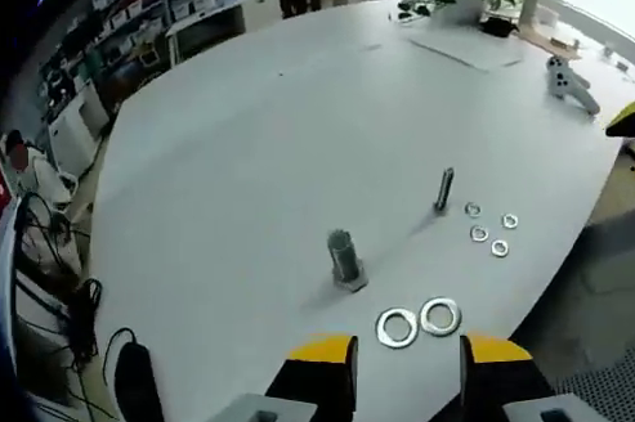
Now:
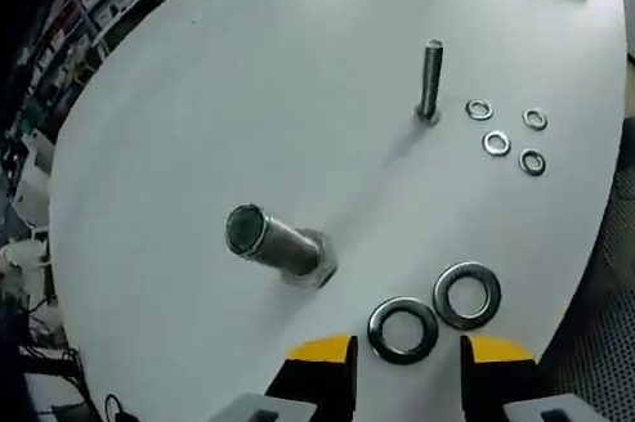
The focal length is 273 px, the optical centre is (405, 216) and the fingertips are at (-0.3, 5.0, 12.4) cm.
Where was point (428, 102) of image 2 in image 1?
[441, 200]
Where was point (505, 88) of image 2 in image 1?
[497, 195]
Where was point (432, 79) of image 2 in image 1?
[445, 188]
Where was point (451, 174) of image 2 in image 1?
[446, 247]
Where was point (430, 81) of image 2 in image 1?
[445, 189]
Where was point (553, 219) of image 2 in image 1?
[505, 285]
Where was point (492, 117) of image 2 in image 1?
[480, 217]
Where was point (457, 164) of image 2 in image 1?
[451, 243]
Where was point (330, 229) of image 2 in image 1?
[366, 261]
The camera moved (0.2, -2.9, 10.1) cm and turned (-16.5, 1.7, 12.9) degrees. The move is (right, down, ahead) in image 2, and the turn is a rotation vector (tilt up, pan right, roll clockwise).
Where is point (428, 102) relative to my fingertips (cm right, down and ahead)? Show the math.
In image 1: (441, 200)
Lens distortion: too large to triangulate
Depth: about 15.4 cm
Right of the camera: about 1.4 cm
Down from the camera: about -6.9 cm
Offset = (right, down, depth) - fingertips = (1.4, -6.9, 15.4) - (-0.3, 5.0, 12.4) = (1.7, -11.9, 3.0) cm
Would closing now pinch that exact spot? no
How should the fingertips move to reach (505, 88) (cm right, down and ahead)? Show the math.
In image 1: (497, 195)
Lens distortion: too large to triangulate
Depth: about 18.4 cm
Right of the camera: about 7.7 cm
Down from the camera: about -9.9 cm
Offset = (right, down, depth) - fingertips = (7.7, -9.9, 18.4) - (-0.3, 5.0, 12.4) = (8.0, -14.9, 6.0) cm
Would closing now pinch that exact spot? no
